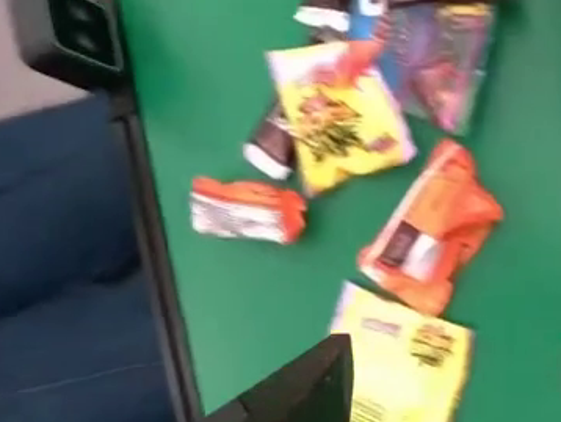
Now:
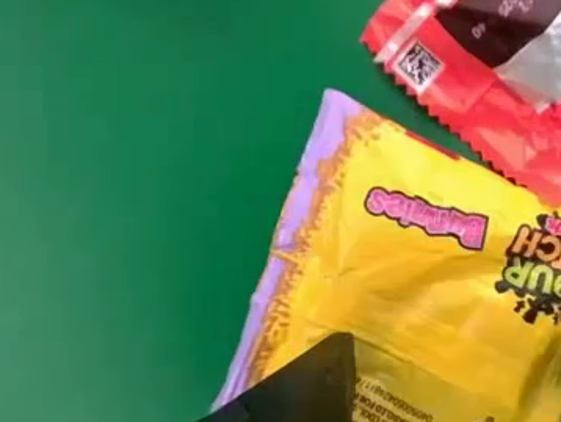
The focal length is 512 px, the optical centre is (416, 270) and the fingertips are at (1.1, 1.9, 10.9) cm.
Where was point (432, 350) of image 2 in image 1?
[385, 381]
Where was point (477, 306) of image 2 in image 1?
[402, 362]
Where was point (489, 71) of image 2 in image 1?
[399, 271]
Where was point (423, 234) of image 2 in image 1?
[381, 333]
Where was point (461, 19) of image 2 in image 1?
[387, 255]
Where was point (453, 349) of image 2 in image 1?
[393, 380]
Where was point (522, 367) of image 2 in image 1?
[423, 388]
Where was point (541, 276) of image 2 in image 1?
[427, 349]
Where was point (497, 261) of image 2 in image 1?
[408, 343]
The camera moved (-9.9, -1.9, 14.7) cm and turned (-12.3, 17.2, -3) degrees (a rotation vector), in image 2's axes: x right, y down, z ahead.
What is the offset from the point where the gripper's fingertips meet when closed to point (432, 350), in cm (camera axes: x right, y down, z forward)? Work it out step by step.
In image 1: (385, 381)
Lens distortion: small
With the camera's turn undone = (385, 381) rotated by (12.3, -17.2, 3) degrees = (222, 266)
Disparity in x = 222 - 432 = -210 px
Pixels from centre = 222 - 416 = -194 px
Depth = (focal length * move right - pixels from centre * move ahead) / disparity = (512 * (-9.9) - (-194) * 14.7) / (-210) = (-5068.8 - (-2851.8)) / (-210) = -2217 / (-210) = 10.6 cm
Right of the camera = (x - centre x) * depth / focal length = (432 - 416) * 10.6 / 512 = 0.3 cm
Down from the camera = (y - centre y) * depth / focal length = (350 - 270) * 10.6 / 512 = 1.7 cm
Offset = (right, down, depth) - fingertips = (0.3, 1.7, 10.6) - (1.1, 1.9, 10.9) = (-0.8, -0.2, -0.3) cm
Between the fingers? yes
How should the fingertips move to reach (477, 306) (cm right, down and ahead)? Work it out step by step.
In image 1: (402, 362)
Lens distortion: small
With the camera's turn undone = (402, 362) rotated by (12.3, -17.2, 3) degrees = (241, 247)
Disparity in x = 241 - 477 = -236 px
Pixels from centre = 241 - 416 = -175 px
Depth = (focal length * move right - pixels from centre * move ahead) / disparity = (512 * (-9.9) - (-175) * 14.7) / (-236) = (-5068.8 - (-2572.5)) / (-236) = -2496.3 / (-236) = 10.6 cm
Right of the camera = (x - centre x) * depth / focal length = (477 - 416) * 10.6 / 512 = 1.3 cm
Down from the camera = (y - centre y) * depth / focal length = (306 - 270) * 10.6 / 512 = 0.7 cm
Offset = (right, down, depth) - fingertips = (1.3, 0.7, 10.6) - (1.1, 1.9, 10.9) = (0.2, -1.2, -0.3) cm
Between the fingers? maybe
